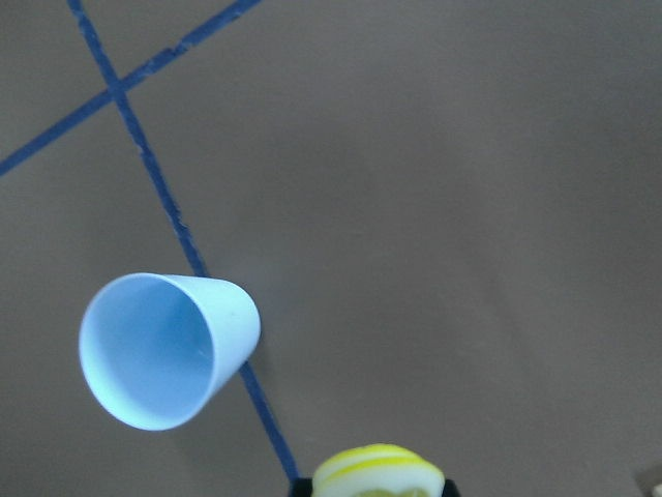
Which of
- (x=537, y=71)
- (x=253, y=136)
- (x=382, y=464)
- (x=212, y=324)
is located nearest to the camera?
(x=382, y=464)

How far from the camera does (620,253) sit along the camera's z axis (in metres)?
0.267

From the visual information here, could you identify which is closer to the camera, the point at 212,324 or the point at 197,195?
the point at 212,324

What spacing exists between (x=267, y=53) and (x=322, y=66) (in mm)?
37

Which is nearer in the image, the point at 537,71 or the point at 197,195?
the point at 537,71

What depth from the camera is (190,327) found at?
0.310 metres

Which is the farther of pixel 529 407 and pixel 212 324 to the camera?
pixel 529 407

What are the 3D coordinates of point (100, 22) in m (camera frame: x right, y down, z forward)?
(-0.160, -0.155, 0.329)

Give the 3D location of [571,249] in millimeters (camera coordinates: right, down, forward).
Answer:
(136, 1, 271)

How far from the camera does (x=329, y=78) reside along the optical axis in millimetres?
297

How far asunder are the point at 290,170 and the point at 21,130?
20.5 centimetres

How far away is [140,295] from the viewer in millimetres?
266

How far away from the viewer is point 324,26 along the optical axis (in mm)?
297

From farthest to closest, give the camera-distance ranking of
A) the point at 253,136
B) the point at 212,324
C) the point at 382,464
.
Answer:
the point at 253,136 → the point at 212,324 → the point at 382,464

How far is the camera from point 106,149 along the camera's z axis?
0.329 meters

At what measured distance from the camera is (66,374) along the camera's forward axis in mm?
340

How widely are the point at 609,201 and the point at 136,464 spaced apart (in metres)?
0.344

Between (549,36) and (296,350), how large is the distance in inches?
9.36

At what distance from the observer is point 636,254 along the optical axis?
0.869 feet

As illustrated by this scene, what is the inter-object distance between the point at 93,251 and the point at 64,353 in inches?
3.05

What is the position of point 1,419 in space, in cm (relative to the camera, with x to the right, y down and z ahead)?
(-24.5, 12.8, 35.3)

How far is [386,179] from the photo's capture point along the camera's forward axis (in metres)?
0.291

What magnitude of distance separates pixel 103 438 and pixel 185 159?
202mm
